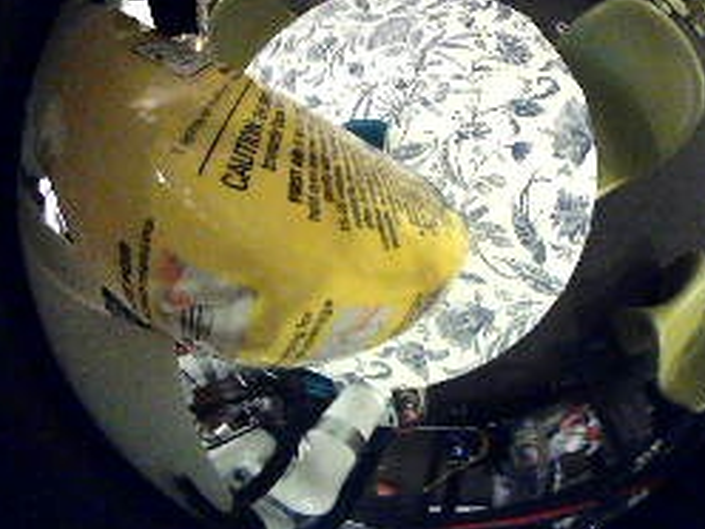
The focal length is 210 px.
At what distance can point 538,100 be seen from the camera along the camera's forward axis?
17.5 cm

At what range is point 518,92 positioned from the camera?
0.611ft

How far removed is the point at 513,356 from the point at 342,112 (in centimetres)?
144.0

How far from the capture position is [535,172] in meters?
0.21

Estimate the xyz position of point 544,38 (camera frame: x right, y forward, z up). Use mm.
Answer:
(318, 121, 364)

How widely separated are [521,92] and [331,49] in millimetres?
421

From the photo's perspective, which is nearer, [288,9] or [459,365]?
[459,365]

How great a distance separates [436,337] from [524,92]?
1.380 feet

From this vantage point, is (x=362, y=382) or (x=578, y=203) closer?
(x=578, y=203)

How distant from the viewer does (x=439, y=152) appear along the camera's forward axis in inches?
10.71

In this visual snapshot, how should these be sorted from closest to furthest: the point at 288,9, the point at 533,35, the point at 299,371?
1. the point at 533,35
2. the point at 299,371
3. the point at 288,9

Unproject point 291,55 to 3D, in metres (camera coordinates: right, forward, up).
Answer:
(-0.200, 0.381, 0.500)

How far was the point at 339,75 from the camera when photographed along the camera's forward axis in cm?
32.7

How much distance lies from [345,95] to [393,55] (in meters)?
0.12

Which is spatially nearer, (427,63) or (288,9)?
(427,63)

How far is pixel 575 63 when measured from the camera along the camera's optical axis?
6.69 inches

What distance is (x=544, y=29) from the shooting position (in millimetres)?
395

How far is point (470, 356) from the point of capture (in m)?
0.32

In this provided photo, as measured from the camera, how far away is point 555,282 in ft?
0.76

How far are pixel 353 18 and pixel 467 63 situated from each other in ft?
1.06

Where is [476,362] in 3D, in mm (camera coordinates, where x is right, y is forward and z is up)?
(184, 313, -173)

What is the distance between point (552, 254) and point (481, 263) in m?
0.11

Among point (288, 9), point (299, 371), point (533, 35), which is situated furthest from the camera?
point (288, 9)
